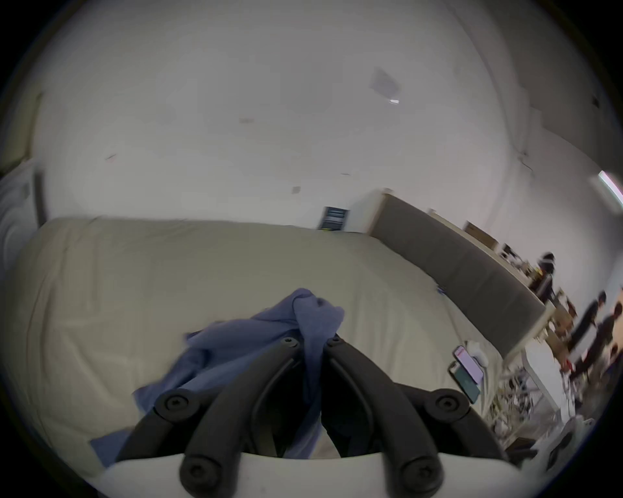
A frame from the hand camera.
i need the depth for the spot at (447, 119)
1.009m

Need depth of the spot at (294, 203) from the camera.
0.983m

The spot at (202, 292) from the spot at (360, 203), distance?
1.062m

Please estimate how far the spot at (248, 261) lies from the spot at (460, 175).
2.164m

In this picture, how far from the camera is the spot at (202, 292)?
0.411m

Compute the depth of the spot at (360, 203) in camera coordinates.
1.175m

Ranking the spot at (460, 175) and the spot at (220, 152) by distance from the camera, which comes out farther?
The spot at (460, 175)

how far apart the spot at (294, 203) and the spot at (447, 119)
1.505m

